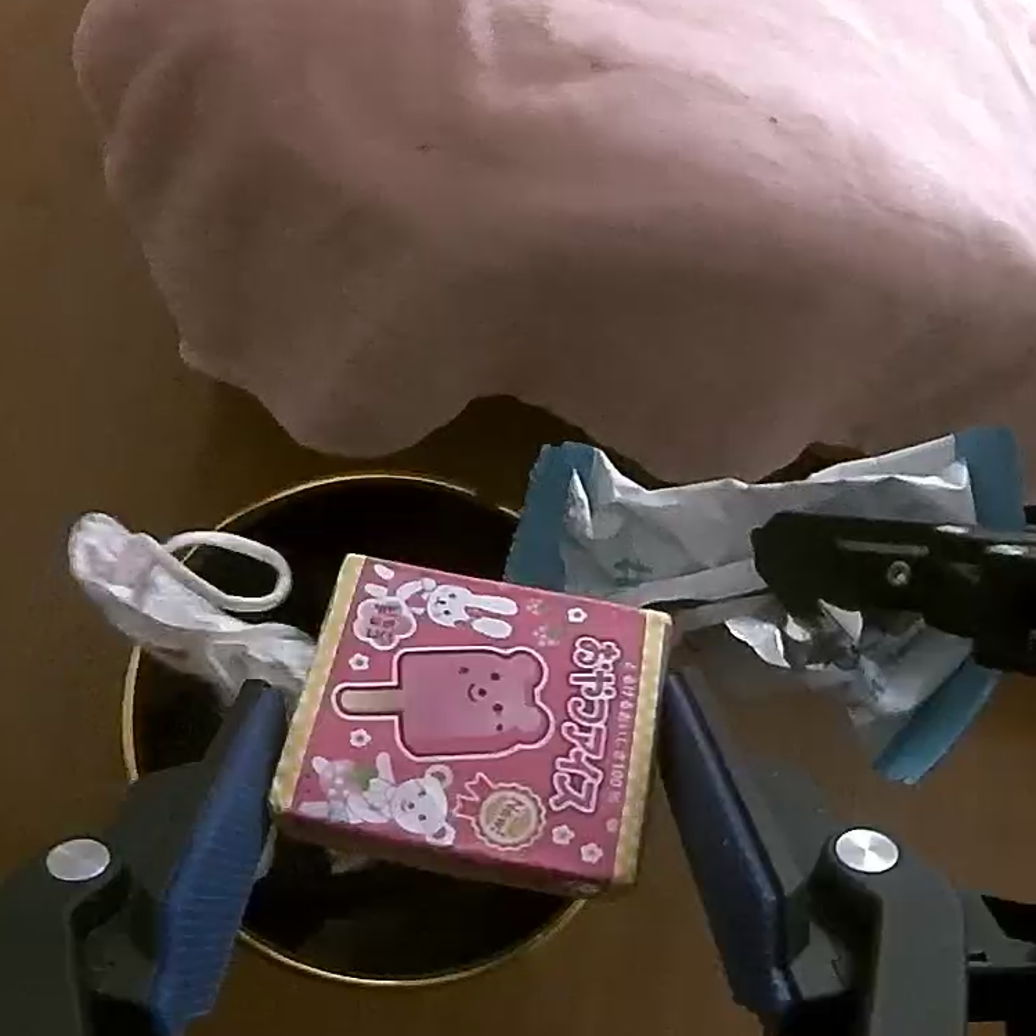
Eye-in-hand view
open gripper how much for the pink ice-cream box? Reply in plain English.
Best guess: 4.9 cm.
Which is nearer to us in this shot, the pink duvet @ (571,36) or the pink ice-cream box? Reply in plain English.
It looks like the pink ice-cream box is nearer.
